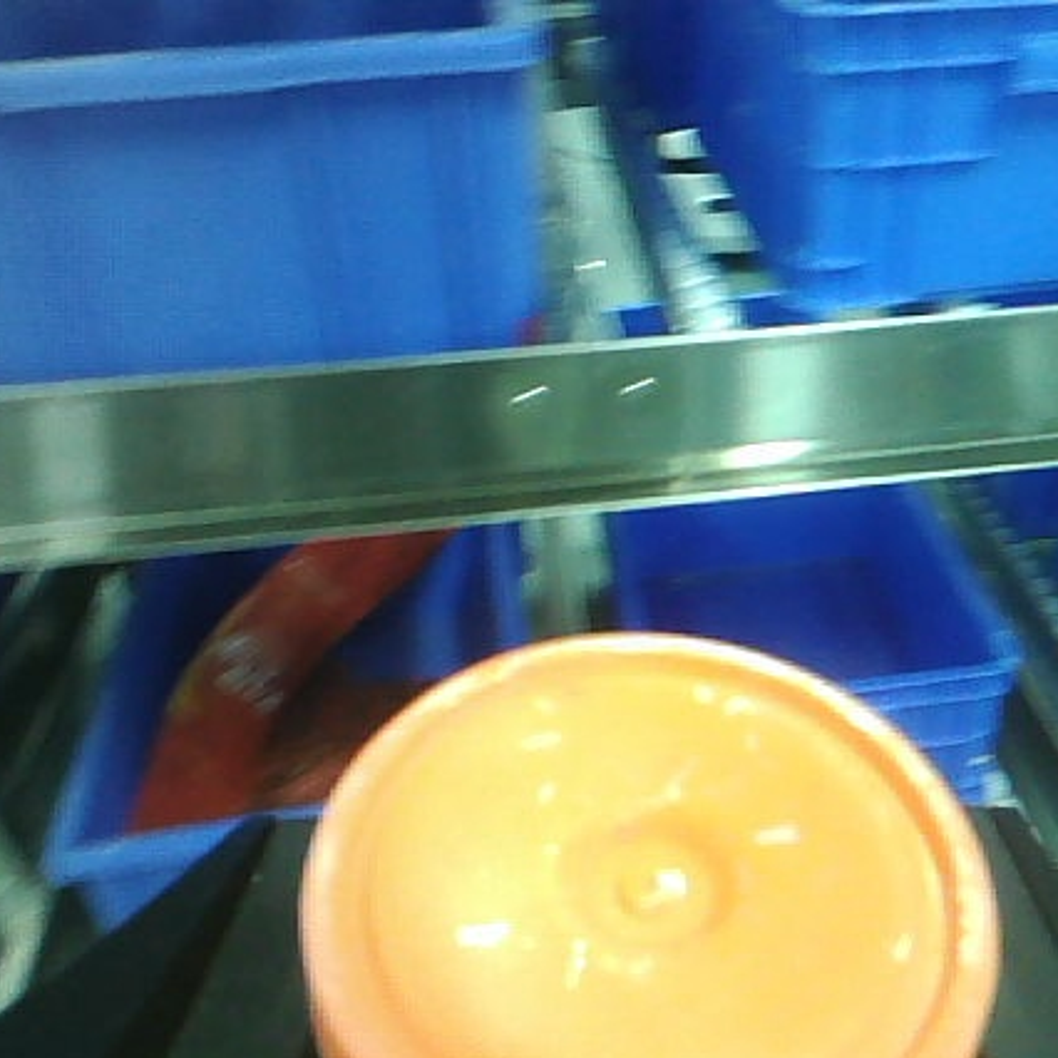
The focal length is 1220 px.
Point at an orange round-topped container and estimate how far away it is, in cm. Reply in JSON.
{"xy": [649, 870], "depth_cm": 8.6}
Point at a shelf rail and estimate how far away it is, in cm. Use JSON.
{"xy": [644, 423], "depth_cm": 63.8}
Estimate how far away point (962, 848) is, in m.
0.09
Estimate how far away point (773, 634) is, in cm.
119.5
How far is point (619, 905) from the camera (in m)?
0.08
